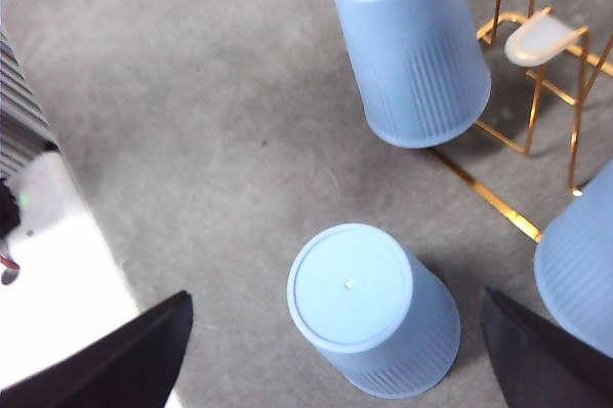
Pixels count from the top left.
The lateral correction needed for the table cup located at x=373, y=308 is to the right.
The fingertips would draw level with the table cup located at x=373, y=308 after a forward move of 5.6 cm.
